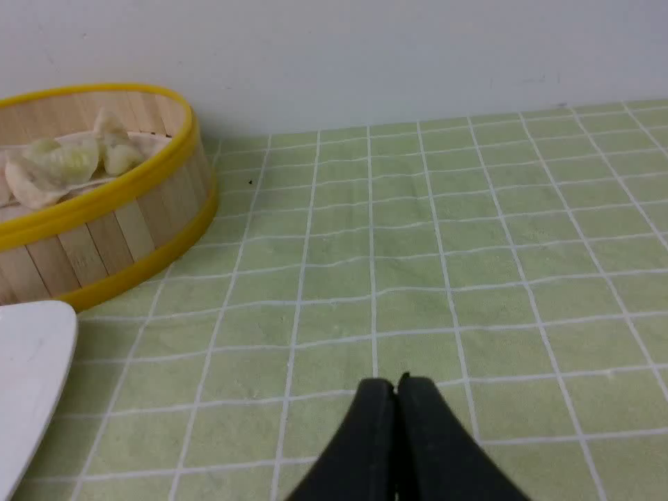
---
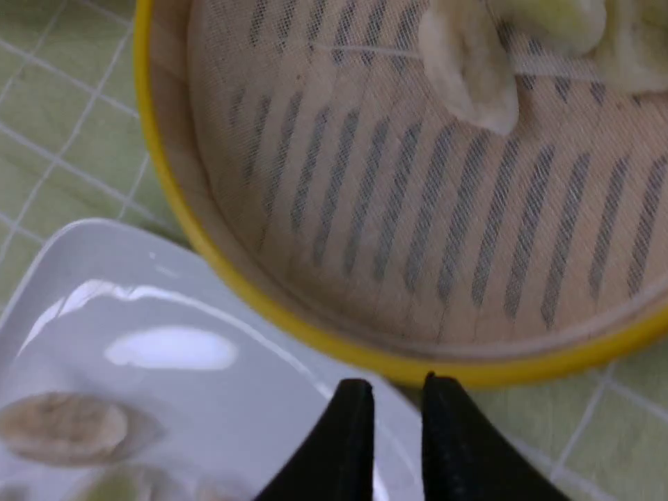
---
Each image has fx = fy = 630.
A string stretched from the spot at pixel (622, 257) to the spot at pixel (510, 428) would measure eighty-six millimetres.
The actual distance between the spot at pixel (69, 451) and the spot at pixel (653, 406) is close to two hundred fifty-five millimetres.
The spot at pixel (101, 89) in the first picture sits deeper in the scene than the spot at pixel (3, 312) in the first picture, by one hundred eighty-one millimetres.
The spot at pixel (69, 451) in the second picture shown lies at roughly two hundred ninety-five millimetres from the camera.
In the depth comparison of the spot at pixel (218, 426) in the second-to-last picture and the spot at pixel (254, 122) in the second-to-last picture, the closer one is the spot at pixel (218, 426) in the second-to-last picture.
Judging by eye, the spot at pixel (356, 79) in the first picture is five hundred seventy-eight millimetres from the camera.
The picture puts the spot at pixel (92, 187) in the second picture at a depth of three hundred forty-one millimetres.
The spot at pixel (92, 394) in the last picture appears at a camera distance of three hundred thirteen millimetres.
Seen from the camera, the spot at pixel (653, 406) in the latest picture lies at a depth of two hundred forty-eight millimetres.
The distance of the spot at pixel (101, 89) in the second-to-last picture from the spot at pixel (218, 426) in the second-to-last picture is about three hundred seventy-two millimetres.
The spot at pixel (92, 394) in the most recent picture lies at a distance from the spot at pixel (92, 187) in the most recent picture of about one hundred seven millimetres.
